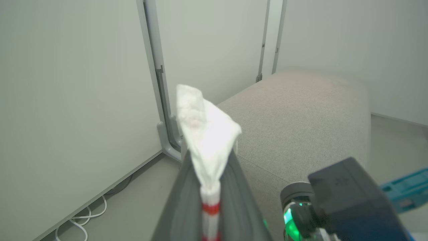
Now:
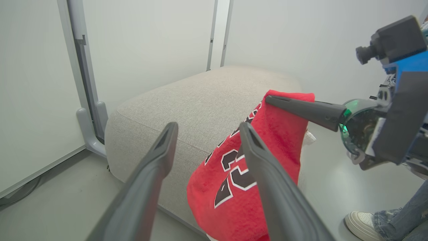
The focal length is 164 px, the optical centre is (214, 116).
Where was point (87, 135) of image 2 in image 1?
[164, 142]
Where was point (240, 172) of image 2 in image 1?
hidden
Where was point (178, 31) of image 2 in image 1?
[232, 44]
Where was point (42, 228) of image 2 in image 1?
[137, 214]
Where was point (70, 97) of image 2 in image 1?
[153, 114]
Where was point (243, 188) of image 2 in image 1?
hidden
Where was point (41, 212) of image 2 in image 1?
[135, 202]
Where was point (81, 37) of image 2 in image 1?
[160, 67]
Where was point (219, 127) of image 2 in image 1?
[280, 149]
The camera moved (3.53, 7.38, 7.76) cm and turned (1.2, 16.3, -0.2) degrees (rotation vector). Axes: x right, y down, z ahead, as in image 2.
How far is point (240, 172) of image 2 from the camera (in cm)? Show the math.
Match in image 1: hidden, so can't triangulate
Estimated depth ≈ 19.2 cm
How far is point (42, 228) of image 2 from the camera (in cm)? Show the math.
Match in image 1: (137, 214)
Lens distortion: too large to triangulate
Estimated depth ≈ 45.4 cm
